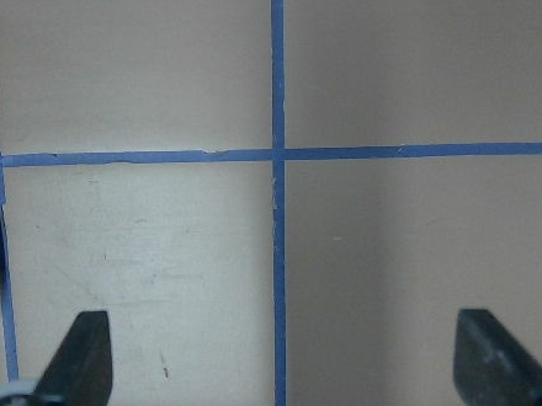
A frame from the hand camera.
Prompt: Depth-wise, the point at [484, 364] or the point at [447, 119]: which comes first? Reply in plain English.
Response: In the comparison between the point at [484, 364] and the point at [447, 119], the closer to the camera is the point at [484, 364].

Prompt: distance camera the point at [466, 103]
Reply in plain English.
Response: The point at [466, 103] has a depth from the camera of 47.8 centimeters.

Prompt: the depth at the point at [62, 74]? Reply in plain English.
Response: The depth of the point at [62, 74] is 45.8 centimeters.

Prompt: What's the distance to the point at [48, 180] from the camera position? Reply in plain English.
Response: In camera coordinates, the point at [48, 180] has a depth of 46.7 centimeters.

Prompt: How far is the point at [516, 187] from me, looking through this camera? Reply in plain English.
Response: From the viewpoint of this photo, the point at [516, 187] is 48.9 centimeters away.

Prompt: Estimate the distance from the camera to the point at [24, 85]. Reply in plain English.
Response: In this image, the depth of the point at [24, 85] is roughly 45.7 centimeters.

